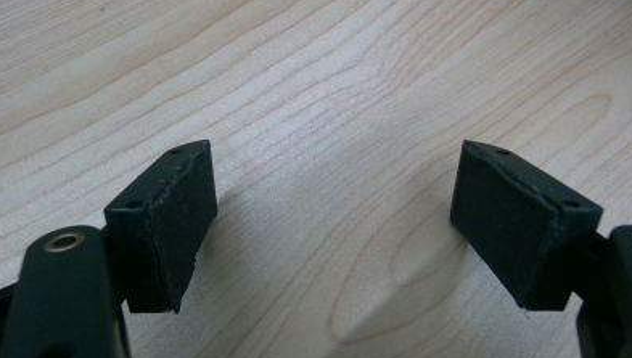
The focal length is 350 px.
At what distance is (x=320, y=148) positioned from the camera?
0.116 meters

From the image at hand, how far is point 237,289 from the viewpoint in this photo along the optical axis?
98 millimetres

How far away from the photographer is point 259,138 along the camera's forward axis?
11.7 cm

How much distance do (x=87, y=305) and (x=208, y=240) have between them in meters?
0.052

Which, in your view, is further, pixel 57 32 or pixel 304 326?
pixel 57 32

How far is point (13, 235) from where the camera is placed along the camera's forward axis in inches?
4.02

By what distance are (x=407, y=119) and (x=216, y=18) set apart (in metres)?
0.085

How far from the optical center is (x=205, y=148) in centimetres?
8.8

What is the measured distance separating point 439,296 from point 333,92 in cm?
7.5

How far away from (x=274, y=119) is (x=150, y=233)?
0.065m

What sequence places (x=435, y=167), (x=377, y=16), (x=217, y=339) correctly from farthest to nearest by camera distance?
(x=377, y=16) → (x=435, y=167) → (x=217, y=339)

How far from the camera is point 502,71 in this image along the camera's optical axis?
0.130 m

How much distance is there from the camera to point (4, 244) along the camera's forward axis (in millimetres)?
101

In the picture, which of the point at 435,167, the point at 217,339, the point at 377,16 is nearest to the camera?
the point at 217,339

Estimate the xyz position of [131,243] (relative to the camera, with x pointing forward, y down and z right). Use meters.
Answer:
(0.065, 0.012, -0.035)

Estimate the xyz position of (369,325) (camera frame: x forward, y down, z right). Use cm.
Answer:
(9.6, 4.0, 1.4)

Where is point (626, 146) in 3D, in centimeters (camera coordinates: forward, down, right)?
(11.8, -1.1, 10.5)

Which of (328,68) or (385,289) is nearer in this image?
(385,289)

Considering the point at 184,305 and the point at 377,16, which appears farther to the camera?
the point at 377,16

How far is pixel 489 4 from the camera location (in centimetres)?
14.4

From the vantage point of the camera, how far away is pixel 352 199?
0.359 feet

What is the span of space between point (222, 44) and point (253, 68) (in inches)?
0.67

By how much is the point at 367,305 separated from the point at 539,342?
0.047 meters
